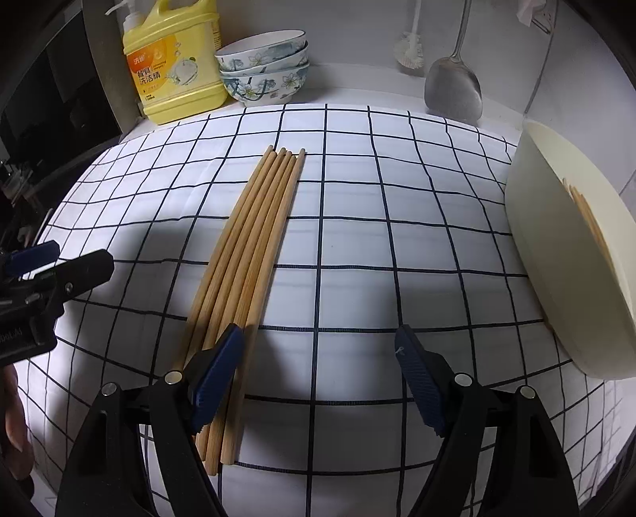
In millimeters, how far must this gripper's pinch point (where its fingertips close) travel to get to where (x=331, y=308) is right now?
18

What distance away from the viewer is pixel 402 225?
0.164 metres

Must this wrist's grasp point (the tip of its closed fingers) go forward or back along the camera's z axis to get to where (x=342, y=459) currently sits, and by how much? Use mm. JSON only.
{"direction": "back", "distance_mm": 35}

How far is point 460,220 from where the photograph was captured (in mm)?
168

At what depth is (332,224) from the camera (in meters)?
0.163

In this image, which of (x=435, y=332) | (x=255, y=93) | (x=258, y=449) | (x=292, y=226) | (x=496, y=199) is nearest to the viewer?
(x=258, y=449)

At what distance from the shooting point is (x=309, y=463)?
0.306ft

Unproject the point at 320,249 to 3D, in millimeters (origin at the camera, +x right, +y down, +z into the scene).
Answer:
(1, -13, 154)

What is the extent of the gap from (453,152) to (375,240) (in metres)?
0.163

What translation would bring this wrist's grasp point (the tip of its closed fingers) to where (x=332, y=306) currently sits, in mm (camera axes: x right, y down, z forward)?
(6, -17, 7)

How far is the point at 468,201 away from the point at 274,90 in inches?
9.57

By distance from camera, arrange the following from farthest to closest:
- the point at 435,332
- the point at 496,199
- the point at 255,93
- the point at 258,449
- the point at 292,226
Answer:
1. the point at 255,93
2. the point at 496,199
3. the point at 292,226
4. the point at 435,332
5. the point at 258,449

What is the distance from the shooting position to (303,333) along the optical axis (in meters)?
0.128

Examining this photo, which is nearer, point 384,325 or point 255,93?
point 384,325

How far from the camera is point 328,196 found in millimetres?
177

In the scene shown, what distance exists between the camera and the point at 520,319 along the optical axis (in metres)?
0.129

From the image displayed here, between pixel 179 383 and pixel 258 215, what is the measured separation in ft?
0.407

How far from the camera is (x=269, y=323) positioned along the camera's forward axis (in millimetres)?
130

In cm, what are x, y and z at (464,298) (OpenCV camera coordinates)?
(9.3, 1.8, 13.7)

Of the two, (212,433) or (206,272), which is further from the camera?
(206,272)

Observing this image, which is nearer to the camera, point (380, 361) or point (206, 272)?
point (380, 361)

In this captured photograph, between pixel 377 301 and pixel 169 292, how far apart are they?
5.14 inches

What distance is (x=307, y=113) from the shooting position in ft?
0.742

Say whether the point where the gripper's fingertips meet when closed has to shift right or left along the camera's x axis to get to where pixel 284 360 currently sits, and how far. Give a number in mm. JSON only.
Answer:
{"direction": "left", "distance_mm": 19}

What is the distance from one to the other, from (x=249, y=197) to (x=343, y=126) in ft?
0.431

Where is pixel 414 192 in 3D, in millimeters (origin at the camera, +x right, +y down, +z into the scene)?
(78, -64, 182)

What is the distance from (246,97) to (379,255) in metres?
0.253
